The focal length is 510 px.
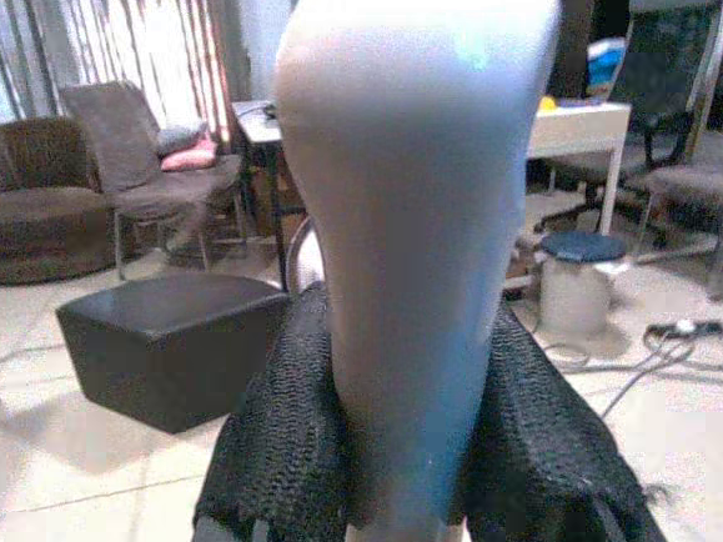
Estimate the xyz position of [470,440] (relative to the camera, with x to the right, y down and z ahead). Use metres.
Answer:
(0.014, 0.022, 0.065)

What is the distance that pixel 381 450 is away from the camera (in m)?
0.063

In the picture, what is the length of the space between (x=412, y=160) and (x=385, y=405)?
29mm

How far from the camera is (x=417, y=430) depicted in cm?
6.0

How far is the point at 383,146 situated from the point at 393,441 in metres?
0.035

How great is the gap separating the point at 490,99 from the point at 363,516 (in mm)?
57

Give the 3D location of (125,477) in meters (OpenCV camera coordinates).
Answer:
(-0.512, 0.449, 1.091)

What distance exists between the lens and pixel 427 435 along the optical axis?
0.200 feet

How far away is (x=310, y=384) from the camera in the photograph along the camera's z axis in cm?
6.2

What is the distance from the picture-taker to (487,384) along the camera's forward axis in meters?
0.068

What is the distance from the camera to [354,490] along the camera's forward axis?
67mm

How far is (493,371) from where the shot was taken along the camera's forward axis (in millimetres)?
68

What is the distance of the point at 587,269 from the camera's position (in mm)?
1417

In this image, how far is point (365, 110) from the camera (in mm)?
59

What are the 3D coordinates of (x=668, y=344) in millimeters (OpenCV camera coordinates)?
(886, 211, 1480)

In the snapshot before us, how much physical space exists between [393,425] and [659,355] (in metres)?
1.617

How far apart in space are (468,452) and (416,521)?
0.014 m

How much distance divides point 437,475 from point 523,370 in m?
0.018
